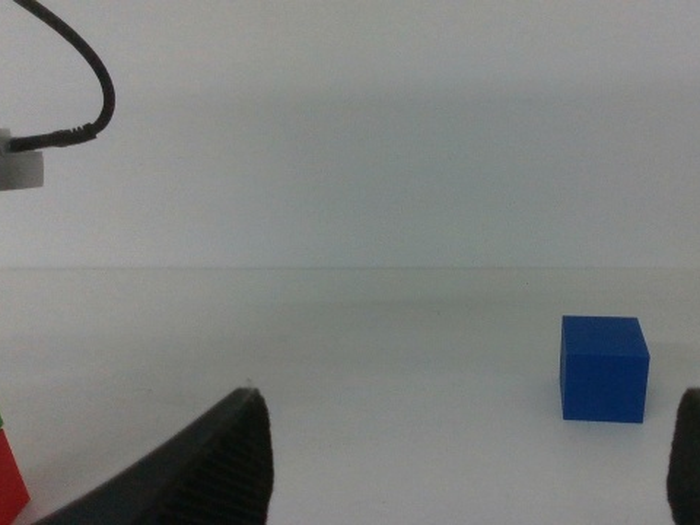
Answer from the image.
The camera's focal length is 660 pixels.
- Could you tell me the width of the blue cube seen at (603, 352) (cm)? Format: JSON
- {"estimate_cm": 5.3}
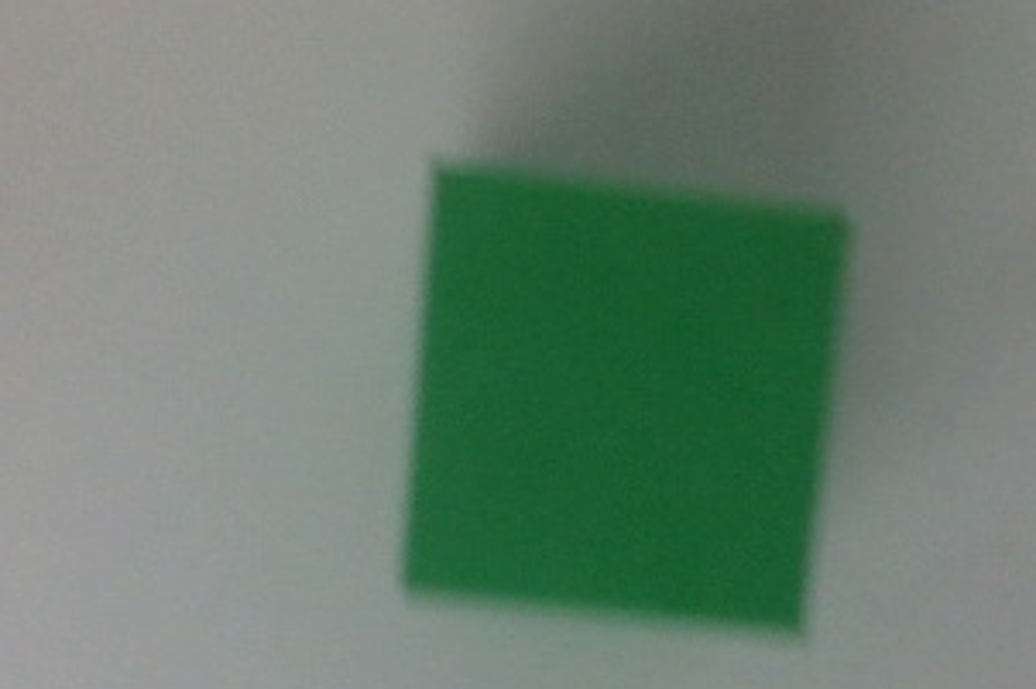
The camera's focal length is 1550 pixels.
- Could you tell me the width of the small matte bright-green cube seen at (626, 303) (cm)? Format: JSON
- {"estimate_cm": 4.7}
